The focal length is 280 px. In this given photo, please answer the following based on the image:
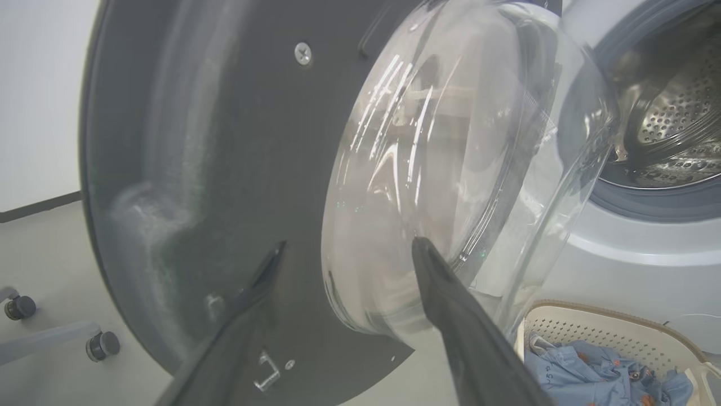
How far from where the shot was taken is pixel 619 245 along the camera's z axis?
0.426 meters

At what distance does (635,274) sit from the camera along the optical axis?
0.430 m

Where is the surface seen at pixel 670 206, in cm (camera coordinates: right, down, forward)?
(43.5, 1.4, 36.8)

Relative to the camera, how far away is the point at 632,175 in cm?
37.1

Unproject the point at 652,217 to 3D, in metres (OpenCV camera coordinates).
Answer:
(0.427, 0.032, 0.386)

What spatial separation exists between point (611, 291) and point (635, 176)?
0.222 meters

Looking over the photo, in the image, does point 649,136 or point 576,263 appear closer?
point 649,136

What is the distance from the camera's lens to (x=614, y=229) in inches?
16.54

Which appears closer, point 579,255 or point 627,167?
point 627,167

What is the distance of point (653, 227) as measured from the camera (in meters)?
0.391

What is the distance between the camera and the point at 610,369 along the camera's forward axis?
0.419 m

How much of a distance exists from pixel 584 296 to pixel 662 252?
0.145m

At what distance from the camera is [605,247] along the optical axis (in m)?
0.434

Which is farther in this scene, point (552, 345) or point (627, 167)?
point (552, 345)

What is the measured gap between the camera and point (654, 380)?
394mm

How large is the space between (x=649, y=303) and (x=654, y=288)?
3.6cm

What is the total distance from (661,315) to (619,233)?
0.609 feet
